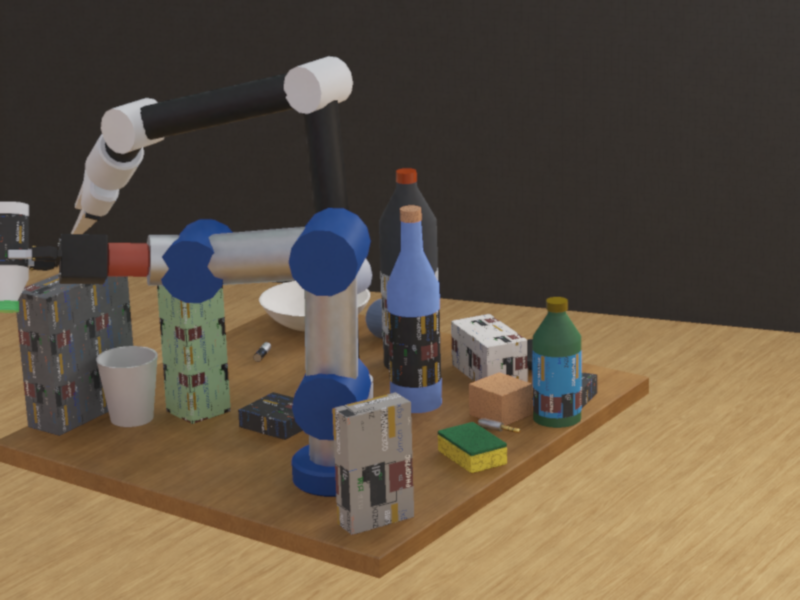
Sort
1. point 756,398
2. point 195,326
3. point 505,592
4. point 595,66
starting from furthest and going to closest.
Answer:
point 595,66 → point 756,398 → point 505,592 → point 195,326

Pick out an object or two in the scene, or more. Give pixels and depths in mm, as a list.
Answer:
- bottle (414, 320): 2767 mm
- plug (496, 425): 2739 mm

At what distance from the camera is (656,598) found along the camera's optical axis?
394.4cm

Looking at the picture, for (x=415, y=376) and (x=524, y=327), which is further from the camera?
(x=524, y=327)

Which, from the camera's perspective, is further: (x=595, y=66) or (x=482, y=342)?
(x=595, y=66)

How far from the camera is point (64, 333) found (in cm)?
274.6

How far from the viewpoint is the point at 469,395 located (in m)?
2.792

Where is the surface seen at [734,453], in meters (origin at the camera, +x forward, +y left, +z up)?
(4.607, -0.801, -0.368)

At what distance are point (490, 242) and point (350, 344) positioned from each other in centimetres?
310.4

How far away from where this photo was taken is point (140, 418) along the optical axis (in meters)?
2.798

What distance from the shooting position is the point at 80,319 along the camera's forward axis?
9.085 ft

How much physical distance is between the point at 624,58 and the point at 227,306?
4.542 ft

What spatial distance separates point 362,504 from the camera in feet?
8.012

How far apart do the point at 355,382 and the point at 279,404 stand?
281 millimetres

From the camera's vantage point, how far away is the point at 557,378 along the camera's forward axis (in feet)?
8.936

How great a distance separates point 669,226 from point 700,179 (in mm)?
166

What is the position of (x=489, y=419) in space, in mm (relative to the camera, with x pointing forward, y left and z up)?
(2752, -128, -171)

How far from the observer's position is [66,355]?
275.8cm
